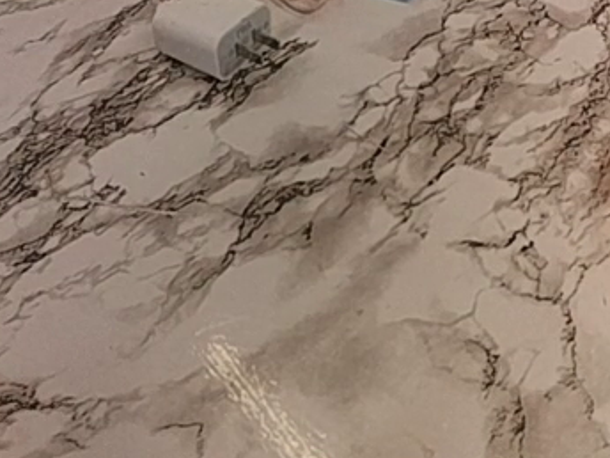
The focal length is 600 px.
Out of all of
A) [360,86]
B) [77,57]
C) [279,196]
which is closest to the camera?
[279,196]

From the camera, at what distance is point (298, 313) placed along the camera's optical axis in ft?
0.69

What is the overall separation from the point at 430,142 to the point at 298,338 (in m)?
0.10

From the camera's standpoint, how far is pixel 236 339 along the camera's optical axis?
205 millimetres

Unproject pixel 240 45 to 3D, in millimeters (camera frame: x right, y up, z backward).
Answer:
(-32, 85, -273)

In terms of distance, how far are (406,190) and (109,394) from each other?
0.14 metres

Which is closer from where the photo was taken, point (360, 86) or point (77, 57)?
point (360, 86)

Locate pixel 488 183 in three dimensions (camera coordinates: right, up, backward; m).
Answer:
(0.076, 0.019, -0.239)

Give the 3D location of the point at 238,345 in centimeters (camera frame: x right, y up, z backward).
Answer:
(-2.3, -4.0, -20.4)

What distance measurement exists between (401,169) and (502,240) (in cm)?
5.2

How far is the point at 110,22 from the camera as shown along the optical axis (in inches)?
12.25

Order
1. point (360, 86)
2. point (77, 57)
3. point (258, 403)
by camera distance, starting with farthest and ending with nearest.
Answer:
point (77, 57), point (360, 86), point (258, 403)

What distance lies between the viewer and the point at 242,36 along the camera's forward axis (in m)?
0.27

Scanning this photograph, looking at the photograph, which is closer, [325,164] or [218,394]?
[218,394]

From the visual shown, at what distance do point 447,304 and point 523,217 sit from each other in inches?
2.06

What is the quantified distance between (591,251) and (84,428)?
0.656ft

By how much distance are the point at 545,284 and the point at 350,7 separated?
185 millimetres

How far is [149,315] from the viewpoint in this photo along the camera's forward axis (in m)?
0.21

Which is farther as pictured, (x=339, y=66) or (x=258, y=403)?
(x=339, y=66)

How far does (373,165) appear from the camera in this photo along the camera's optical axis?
0.25 m

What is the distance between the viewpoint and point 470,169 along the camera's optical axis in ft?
0.80

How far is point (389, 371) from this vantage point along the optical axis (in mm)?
196

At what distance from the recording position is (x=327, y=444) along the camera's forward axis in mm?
183
